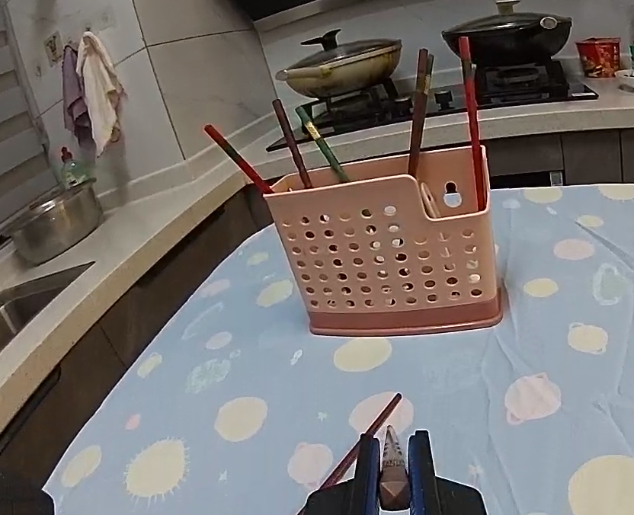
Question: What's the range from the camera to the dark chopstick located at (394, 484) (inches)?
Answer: 4.1

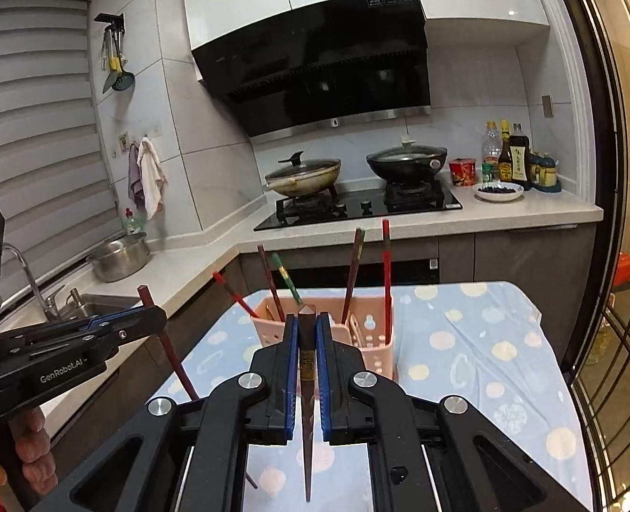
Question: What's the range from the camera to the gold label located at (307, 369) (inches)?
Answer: 4.5

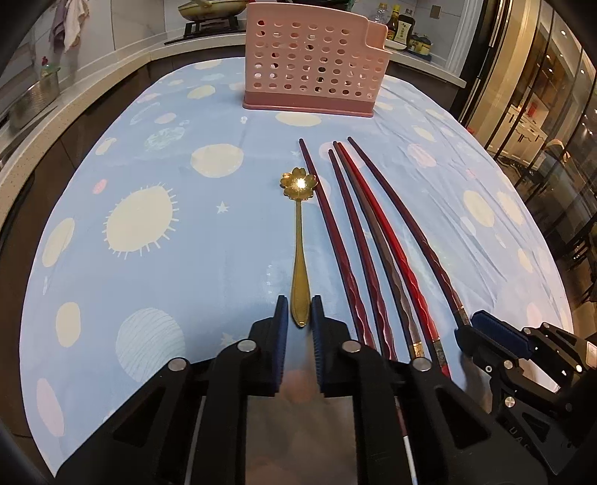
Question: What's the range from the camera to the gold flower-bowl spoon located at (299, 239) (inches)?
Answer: 6.0

